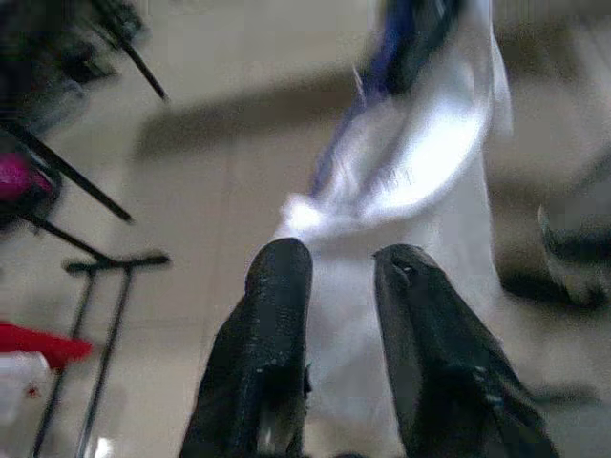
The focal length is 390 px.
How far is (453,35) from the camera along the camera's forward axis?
194mm

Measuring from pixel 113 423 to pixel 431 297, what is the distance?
1.113 m

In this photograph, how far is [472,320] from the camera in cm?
6.7

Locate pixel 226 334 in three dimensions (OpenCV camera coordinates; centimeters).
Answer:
(-1.3, 1.7, 6.5)

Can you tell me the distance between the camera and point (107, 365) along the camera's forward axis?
103.3 cm

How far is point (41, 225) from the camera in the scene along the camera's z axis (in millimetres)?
959

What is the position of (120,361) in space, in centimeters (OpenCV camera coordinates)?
(-49.4, 34.2, 102.7)

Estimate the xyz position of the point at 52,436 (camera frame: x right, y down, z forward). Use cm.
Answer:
(-65.0, 52.2, 99.4)

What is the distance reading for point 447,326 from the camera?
0.065 meters

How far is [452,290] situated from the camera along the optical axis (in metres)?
0.073

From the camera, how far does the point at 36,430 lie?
3.310 ft

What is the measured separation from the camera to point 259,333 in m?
0.062

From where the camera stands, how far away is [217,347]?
0.064 meters

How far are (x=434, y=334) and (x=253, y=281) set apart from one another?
3.4 cm
